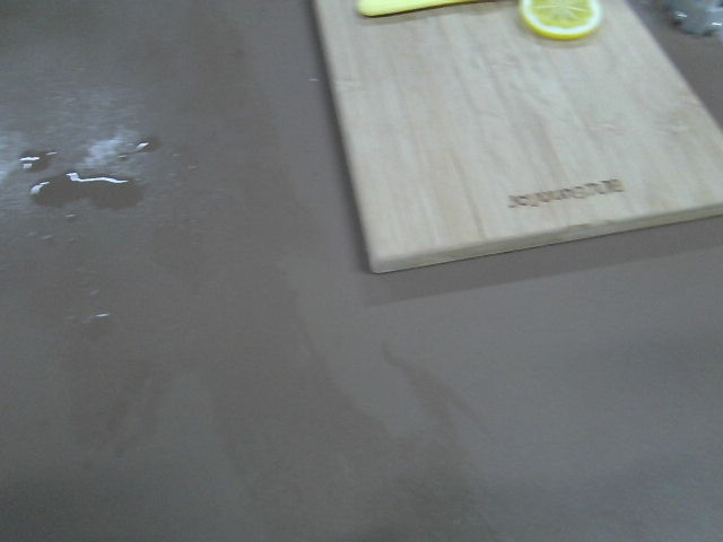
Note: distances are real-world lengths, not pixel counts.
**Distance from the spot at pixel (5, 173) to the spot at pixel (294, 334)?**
Roughly 0.230 meters.

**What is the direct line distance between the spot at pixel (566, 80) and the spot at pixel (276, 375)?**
Roughly 0.281 meters.

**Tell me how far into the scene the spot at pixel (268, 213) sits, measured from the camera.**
Roughly 0.326 meters.

